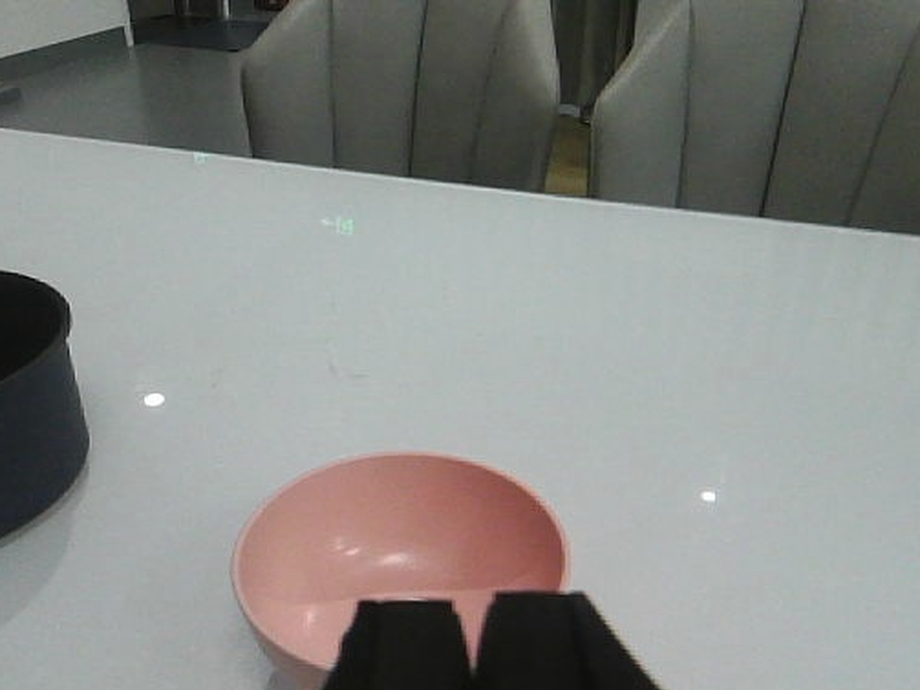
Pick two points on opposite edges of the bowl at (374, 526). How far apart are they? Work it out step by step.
Physical size ≈ 13.1 cm
Opposite edges: (238, 597), (558, 524)
Size in the image = √((558 − 238)² + (597 − 524)²) = 328 px
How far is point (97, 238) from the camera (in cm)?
77.2
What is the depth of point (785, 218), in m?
1.215
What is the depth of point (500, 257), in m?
0.752
